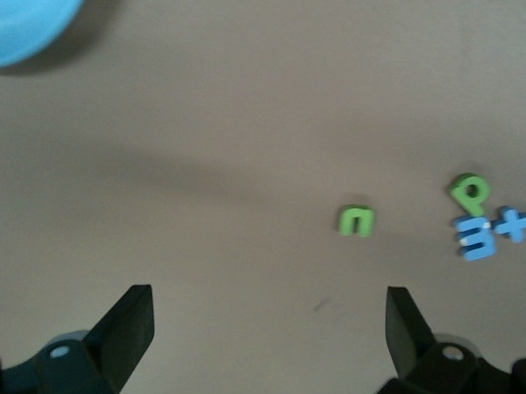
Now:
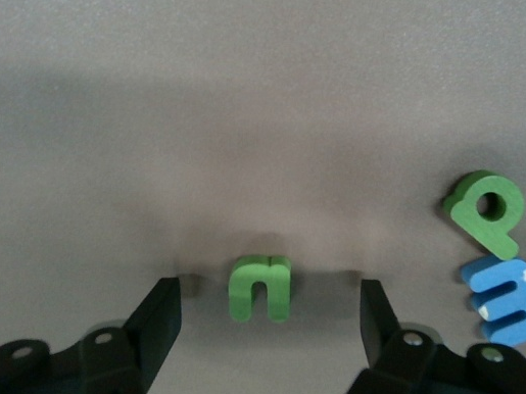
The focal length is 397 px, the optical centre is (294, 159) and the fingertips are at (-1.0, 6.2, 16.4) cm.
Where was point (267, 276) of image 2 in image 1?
[360, 213]
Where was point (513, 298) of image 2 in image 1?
[478, 236]
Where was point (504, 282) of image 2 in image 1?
[474, 227]
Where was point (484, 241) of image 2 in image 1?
[467, 207]
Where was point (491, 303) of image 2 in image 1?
[467, 237]
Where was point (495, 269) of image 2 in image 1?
[471, 221]
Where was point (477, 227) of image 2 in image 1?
[464, 200]
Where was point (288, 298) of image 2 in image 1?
[371, 226]
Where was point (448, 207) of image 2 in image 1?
[450, 190]
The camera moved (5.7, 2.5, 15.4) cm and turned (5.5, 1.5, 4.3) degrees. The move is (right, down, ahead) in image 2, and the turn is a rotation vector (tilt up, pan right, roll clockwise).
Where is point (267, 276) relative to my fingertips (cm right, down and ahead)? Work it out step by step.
Same point in image 1: (360, 213)
Lens distortion: small
With the camera's turn undone = (360, 213) rotated by (-5.5, -1.5, -4.3) degrees = (356, 247)
Shift in x = 356 − 267 = 89 px
Pixels from centre = 356 − 294 = 62 px
Depth = (focal length × move right − pixels from centre × move ahead) ÷ shift = (397 × 5.7 − 62 × 15.4) ÷ 89 = (2262.9 − 954.8) ÷ 89 = 1308.1 ÷ 89 = 14.7 cm
Right of the camera = (x − centre x) × depth ÷ focal length = (267 − 294) × 14.7 ÷ 397 = -1.0 cm
Down from the camera = (y − centre y) × depth ÷ focal length = (276 − 159) × 14.7 ÷ 397 = 4.3 cm
From the fingertips = (right, down, depth) − fingertips = (-1.0, 4.3, 14.7) − (-1.0, 6.2, 16.4) = (0.0, -1.9, -1.7) cm
Between the fingers? no
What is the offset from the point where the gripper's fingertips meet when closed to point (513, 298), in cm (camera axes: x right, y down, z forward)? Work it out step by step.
Same point in image 1: (478, 236)
Lens distortion: small
With the camera's turn undone = (478, 236) rotated by (-5.5, -1.5, -4.3) degrees = (476, 261)
Shift in x = 476 − 513 = -37 px
Pixels from centre = 476 − 294 = 182 px
Depth = (focal length × move right − pixels from centre × move ahead) ÷ shift = (397 × 5.7 − 182 × 15.4) ÷ (-37) = (2262.9 − 2802.8) ÷ (-37) = -539.9 ÷ (-37) = 14.6 cm
Right of the camera = (x − centre x) × depth ÷ focal length = (513 − 294) × 14.6 ÷ 397 = 8.1 cm
Down from the camera = (y − centre y) × depth ÷ focal length = (298 − 159) × 14.6 ÷ 397 = 5.1 cm
From the fingertips = (right, down, depth) − fingertips = (8.1, 5.1, 14.6) − (-1.0, 6.2, 16.4) = (9.1, -1.1, -1.8) cm
Between the fingers? no
